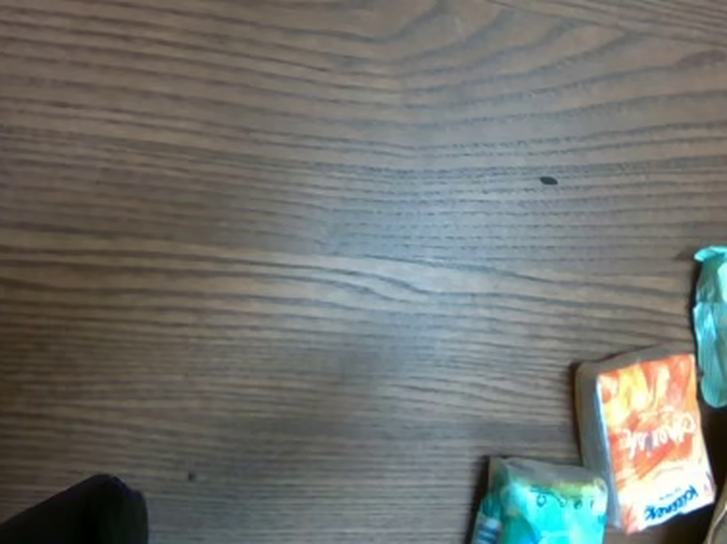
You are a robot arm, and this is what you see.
[request] If the items were listed from top to bottom as they appear in the image, would the smaller nut packet at (x=637, y=408) come before the teal packet at (x=539, y=531)?
[reply] yes
[request] Which direction of camera yaw, left or right, would take the smaller nut packet at (x=637, y=408) farther from the middle of the image?
[reply] left
